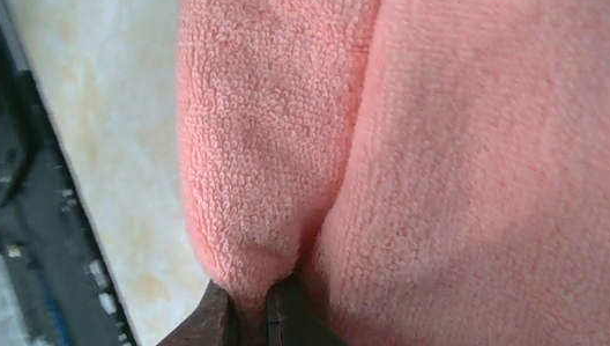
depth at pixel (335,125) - 13 cm.
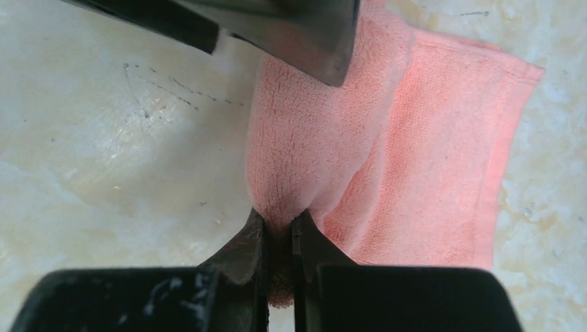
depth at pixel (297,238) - 10 cm.
